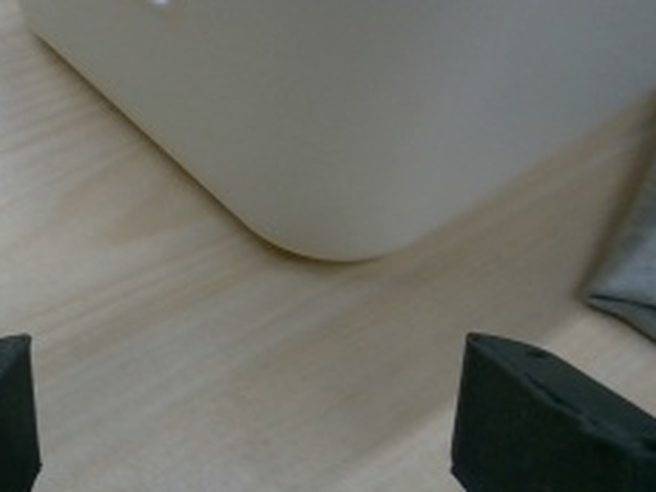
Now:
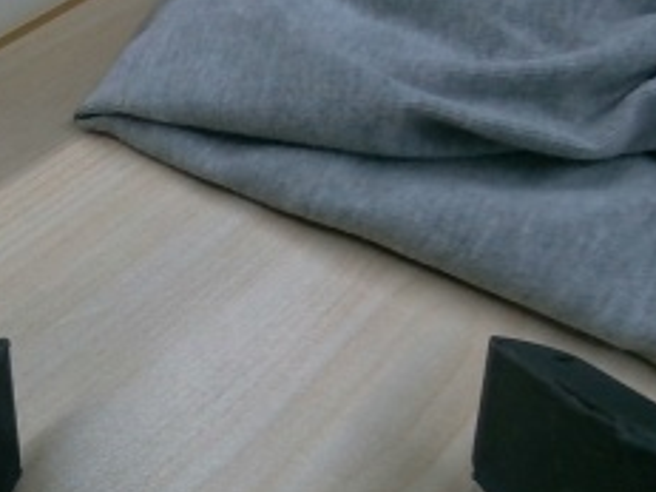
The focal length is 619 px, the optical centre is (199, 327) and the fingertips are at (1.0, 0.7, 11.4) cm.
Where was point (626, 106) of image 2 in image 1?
out of view
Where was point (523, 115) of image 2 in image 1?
out of view
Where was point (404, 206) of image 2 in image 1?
out of view
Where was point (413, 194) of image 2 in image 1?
out of view
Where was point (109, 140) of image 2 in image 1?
[619, 323]
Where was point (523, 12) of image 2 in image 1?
out of view
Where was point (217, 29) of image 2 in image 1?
out of view
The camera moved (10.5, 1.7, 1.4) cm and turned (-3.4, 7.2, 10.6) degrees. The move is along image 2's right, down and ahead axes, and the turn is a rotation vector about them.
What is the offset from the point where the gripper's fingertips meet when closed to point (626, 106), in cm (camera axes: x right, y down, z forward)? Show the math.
Match in image 1: out of view, so can't triangulate
Depth ≈ 13.7 cm
Right of the camera = (x − centre x) × depth / focal length = (626 − 199) × 13.7 / 619 = 9.5 cm
Down from the camera = (y − centre y) × depth / focal length = (106 − 327) × 13.7 / 619 = -4.9 cm
Offset = (right, down, depth) − fingertips = (9.5, -4.9, 13.7) − (1.0, 0.7, 11.4) = (8.5, -5.6, 2.3) cm
Between the fingers? no
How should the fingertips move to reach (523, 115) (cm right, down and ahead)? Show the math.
Match in image 1: out of view, so can't triangulate
Depth ≈ 13.8 cm
Right of the camera = (x − centre x) × depth / focal length = (523 − 199) × 13.8 / 619 = 7.2 cm
Down from the camera = (y − centre y) × depth / focal length = (115 − 327) × 13.8 / 619 = -4.7 cm
Offset = (right, down, depth) − fingertips = (7.2, -4.7, 13.8) − (1.0, 0.7, 11.4) = (6.2, -5.4, 2.4) cm
Between the fingers? no
